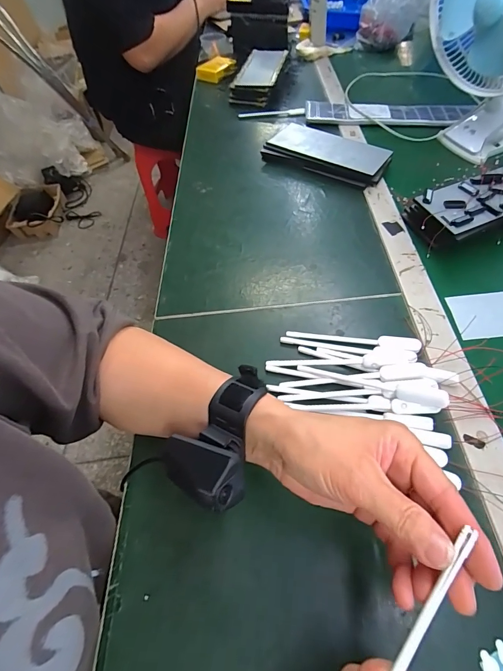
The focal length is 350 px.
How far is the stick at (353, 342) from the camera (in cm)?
38.4
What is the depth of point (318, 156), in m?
0.585
